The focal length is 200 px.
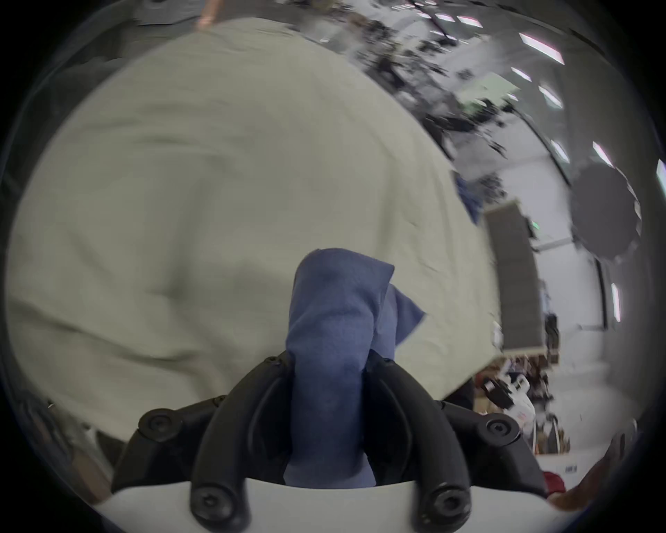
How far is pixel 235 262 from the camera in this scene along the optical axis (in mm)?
171

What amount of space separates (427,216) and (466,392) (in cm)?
61.1

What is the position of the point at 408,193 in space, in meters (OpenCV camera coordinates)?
(0.180, -0.177, 0.425)

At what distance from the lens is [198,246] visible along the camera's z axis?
151 millimetres

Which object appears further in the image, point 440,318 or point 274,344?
point 440,318

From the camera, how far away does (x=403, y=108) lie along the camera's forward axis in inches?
27.48

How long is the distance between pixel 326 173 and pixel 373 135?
0.249 metres

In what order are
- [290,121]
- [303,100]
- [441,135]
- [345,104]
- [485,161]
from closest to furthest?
[290,121] < [303,100] < [345,104] < [441,135] < [485,161]

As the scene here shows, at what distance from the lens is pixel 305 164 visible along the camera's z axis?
0.248m

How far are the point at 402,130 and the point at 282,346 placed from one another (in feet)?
2.415

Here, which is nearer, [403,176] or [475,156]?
[403,176]

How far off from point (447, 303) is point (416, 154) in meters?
0.490

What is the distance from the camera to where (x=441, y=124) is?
6.390 feet

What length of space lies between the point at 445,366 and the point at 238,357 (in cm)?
46.6

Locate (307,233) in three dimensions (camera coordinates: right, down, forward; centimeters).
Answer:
(-3.0, -4.0, 22.7)

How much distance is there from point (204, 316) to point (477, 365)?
35.74 inches

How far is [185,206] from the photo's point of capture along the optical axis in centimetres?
14.7

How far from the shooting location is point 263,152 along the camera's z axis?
211 mm

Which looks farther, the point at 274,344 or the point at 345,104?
the point at 345,104

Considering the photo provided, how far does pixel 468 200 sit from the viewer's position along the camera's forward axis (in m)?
0.855

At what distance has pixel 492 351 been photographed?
84.6 centimetres

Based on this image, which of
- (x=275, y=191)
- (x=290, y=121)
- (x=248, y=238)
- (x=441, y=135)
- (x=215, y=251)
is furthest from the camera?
(x=441, y=135)

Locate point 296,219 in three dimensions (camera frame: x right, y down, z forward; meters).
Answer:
(-0.042, -0.056, 0.222)
